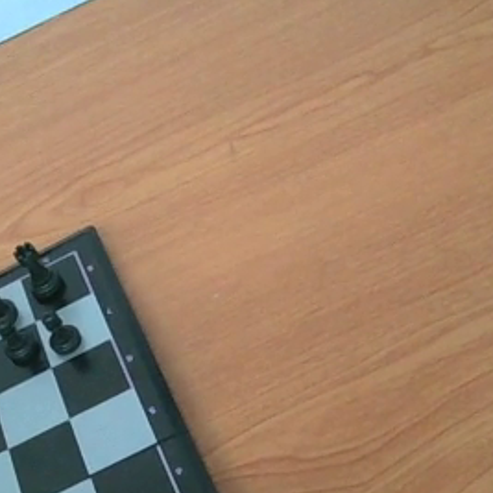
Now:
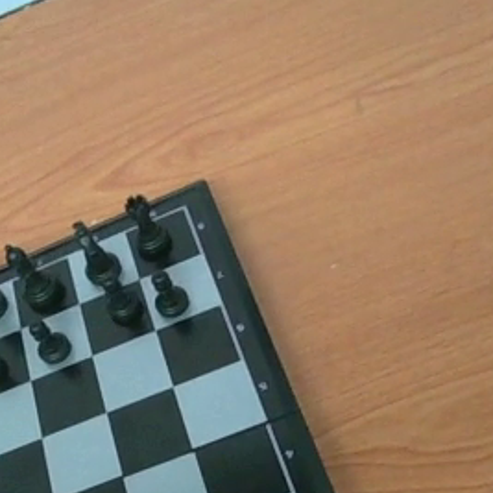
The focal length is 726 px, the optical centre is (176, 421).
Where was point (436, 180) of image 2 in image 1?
[304, 209]
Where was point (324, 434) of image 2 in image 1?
[212, 452]
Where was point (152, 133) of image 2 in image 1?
[45, 187]
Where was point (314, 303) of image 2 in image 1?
[200, 331]
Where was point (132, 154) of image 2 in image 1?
[27, 207]
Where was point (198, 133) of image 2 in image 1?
[88, 184]
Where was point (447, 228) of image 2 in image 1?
[316, 252]
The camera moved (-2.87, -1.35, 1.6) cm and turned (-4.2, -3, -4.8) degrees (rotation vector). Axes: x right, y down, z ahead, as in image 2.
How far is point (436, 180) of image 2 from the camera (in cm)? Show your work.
Match in image 1: (304, 209)
Lens distortion: small
Without the rotation = (304, 209) rotated by (4.2, 3, 4.8) degrees = (367, 161)
Parallax in x = 367 - 436 = -69 px
Pixels from centre = 367 - 176 = 191 px
Depth = (focal length · move right - pixels from centre · move ahead) / parallax = (726 · (-2.87) - 191 · 1.6) / (-69) = (-2083.62 - 305.6) / (-69) = -2389.22 / (-69) = 34.6 cm
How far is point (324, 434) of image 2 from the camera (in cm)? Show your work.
Match in image 1: (212, 452)
Lens distortion: small
Without the rotation = (212, 452) rotated by (4.2, 3, 4.8) degrees = (250, 403)
Parallax in x = 250 - 324 = -74 px
Pixels from centre = 250 - 176 = 74 px
Depth = (focal length · move right - pixels from centre · move ahead) / parallax = (726 · (-2.87) - 74 · 1.6) / (-74) = (-2083.62 - 118.4) / (-74) = -2202.02 / (-74) = 29.8 cm
